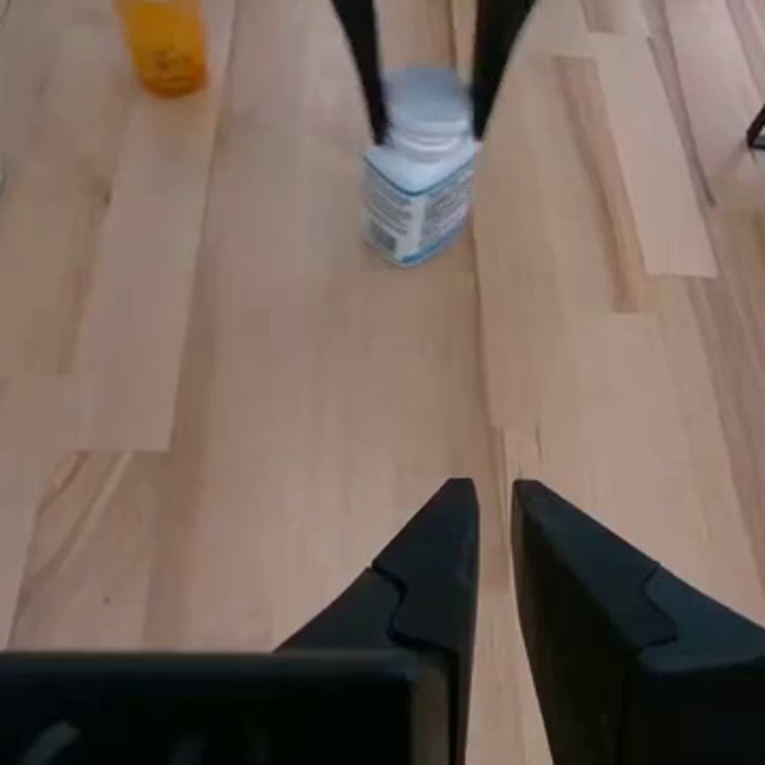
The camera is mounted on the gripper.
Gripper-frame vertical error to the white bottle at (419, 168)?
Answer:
up: 4.0 cm
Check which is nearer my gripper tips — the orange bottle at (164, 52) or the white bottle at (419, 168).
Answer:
the white bottle
